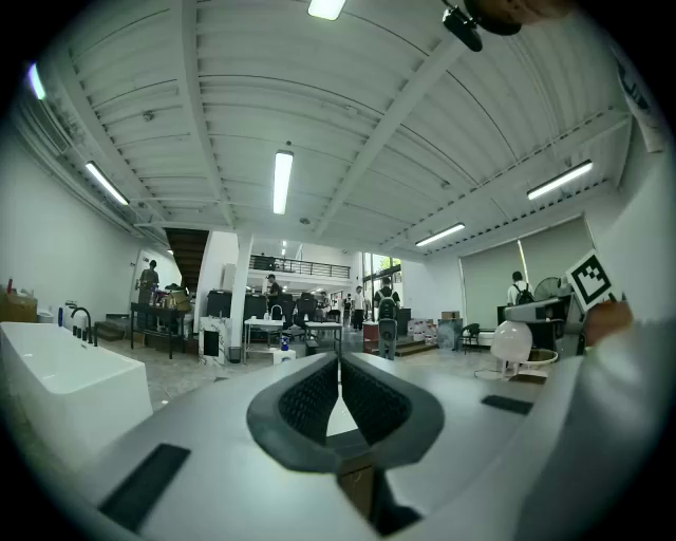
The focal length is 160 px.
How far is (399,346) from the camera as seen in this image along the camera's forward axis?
13.234 ft

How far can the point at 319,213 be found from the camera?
3.276 m

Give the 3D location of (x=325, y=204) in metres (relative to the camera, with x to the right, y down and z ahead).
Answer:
(-0.262, -1.317, 2.943)

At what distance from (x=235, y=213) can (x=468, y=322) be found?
7.064m

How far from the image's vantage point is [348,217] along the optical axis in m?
3.347

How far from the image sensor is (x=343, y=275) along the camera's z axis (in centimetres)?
622.8

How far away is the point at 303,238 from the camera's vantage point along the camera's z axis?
3.922 metres

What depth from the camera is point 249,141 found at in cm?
153.8

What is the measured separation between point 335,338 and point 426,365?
2228 mm

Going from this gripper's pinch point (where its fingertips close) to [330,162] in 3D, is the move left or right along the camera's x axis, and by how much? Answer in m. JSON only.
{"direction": "left", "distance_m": 0.138}

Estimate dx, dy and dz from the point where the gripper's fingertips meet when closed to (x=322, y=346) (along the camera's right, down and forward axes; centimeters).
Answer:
(-42.4, 178.4, 364.0)

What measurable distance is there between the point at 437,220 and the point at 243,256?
14.662ft

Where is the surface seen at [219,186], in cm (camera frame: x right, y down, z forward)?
(-201.8, -144.5, 211.6)

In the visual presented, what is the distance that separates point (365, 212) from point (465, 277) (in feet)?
12.504

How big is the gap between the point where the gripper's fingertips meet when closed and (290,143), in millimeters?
2362

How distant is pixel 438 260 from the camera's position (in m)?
4.894

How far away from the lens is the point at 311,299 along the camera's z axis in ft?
13.639

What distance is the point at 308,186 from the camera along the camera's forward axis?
2.465m

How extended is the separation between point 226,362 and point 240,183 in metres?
3.319

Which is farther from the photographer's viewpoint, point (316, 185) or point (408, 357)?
point (408, 357)

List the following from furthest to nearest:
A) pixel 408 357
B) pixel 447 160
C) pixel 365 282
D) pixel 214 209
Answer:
pixel 365 282
pixel 408 357
pixel 214 209
pixel 447 160

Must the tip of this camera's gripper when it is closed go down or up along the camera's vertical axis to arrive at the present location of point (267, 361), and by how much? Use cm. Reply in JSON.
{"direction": "down", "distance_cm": 184.2}

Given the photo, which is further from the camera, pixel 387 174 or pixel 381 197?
pixel 381 197

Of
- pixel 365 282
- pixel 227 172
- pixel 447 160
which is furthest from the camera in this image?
pixel 365 282

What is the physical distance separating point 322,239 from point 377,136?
286.9cm

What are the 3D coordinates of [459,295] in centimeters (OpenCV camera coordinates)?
(371.4, 70.9, 421.4)

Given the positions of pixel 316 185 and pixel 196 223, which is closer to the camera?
pixel 316 185
